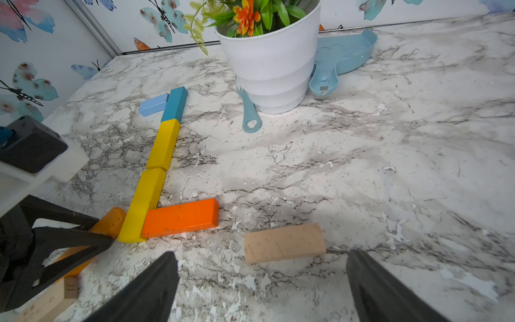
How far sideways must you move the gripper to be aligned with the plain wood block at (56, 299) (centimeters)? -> left by 21.7 centimeters
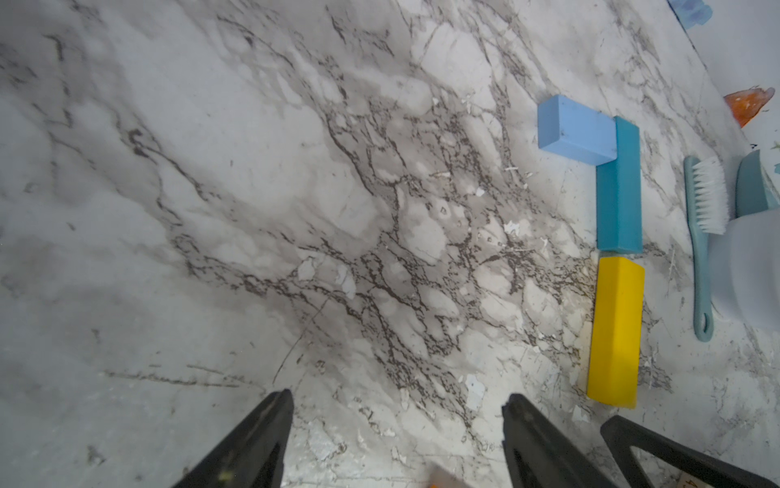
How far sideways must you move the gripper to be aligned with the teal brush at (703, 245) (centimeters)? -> right by 29.3 centimeters
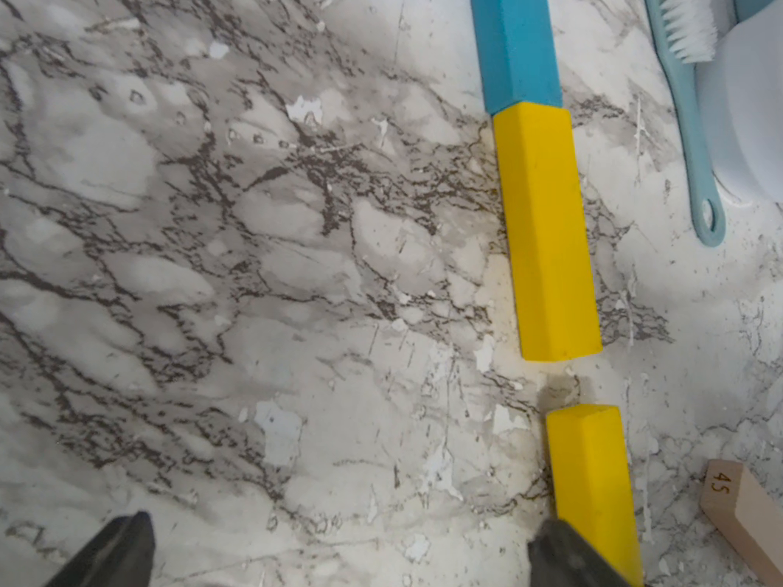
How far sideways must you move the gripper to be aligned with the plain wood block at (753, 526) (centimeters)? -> right by 19.4 centimeters
